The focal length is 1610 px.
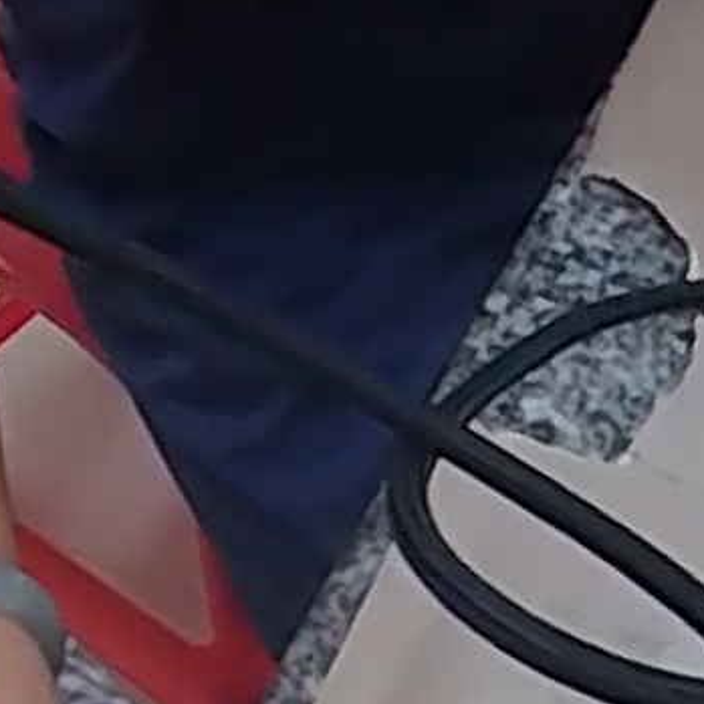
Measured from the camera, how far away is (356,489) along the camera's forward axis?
0.59 metres

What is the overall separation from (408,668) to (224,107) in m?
0.30

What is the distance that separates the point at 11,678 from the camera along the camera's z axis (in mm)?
294

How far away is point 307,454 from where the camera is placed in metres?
0.60

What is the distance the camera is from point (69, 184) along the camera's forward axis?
0.63 m

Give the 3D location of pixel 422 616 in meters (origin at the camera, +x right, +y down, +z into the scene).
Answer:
(0.015, 0.057, 0.346)

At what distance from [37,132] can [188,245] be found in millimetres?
70

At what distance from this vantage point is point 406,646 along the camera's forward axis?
1.133 feet

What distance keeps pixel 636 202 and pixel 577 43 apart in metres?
0.19

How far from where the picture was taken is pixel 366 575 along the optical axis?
1.165 ft

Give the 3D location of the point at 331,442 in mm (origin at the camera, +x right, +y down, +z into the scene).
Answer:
(-7, 34, 601)

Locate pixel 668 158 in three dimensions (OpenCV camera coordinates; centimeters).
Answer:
(8.3, -5.1, 42.8)

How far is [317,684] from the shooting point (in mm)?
340

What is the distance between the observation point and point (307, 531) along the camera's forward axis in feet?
1.95

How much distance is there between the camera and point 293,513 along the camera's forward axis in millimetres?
596

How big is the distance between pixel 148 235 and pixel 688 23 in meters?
0.26
